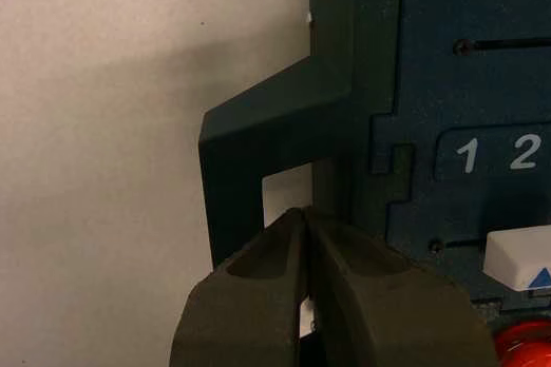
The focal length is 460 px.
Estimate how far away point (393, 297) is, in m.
0.079
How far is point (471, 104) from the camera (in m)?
0.107
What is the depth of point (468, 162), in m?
0.113
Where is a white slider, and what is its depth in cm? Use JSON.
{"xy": [527, 256], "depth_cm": 11.3}
